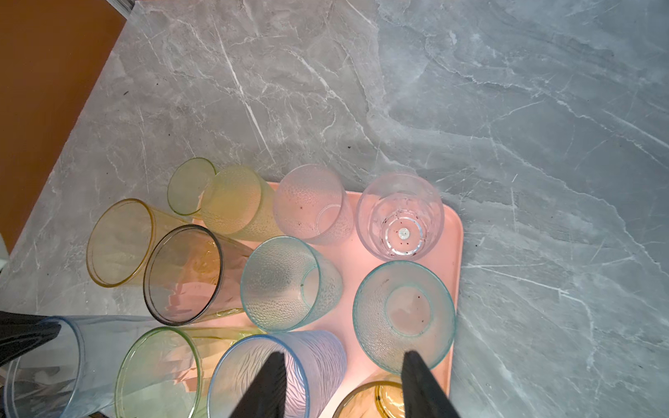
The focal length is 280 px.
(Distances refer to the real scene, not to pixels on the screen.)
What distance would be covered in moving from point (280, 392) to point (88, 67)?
0.869 m

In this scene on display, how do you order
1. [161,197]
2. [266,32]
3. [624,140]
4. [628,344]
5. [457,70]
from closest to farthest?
1. [628,344]
2. [624,140]
3. [457,70]
4. [161,197]
5. [266,32]

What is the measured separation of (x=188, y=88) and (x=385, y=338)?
1.790 ft

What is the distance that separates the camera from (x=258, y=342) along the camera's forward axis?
0.219 meters

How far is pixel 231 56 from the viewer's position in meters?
0.530

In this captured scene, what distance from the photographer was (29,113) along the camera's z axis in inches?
23.16

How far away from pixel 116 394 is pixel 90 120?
0.574 meters

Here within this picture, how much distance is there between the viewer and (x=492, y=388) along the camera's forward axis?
27.9 centimetres

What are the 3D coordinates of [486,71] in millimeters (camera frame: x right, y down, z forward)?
(212, -178, 374)

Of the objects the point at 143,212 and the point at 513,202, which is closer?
the point at 143,212

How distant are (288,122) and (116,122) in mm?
379

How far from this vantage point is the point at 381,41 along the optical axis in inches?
17.36

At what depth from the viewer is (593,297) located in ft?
0.894

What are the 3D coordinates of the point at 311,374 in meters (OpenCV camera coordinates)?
(-0.017, 0.117, 0.213)

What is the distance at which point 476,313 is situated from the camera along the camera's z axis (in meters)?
0.301

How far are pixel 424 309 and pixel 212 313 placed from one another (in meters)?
0.182

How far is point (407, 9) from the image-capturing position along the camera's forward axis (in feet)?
1.451

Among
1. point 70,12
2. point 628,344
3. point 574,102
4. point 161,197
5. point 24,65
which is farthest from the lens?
point 70,12

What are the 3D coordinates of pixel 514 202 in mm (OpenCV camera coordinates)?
(215, -7, 319)

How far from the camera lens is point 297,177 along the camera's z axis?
0.297 metres

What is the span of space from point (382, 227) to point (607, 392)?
26.3 cm

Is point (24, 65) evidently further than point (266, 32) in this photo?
Yes
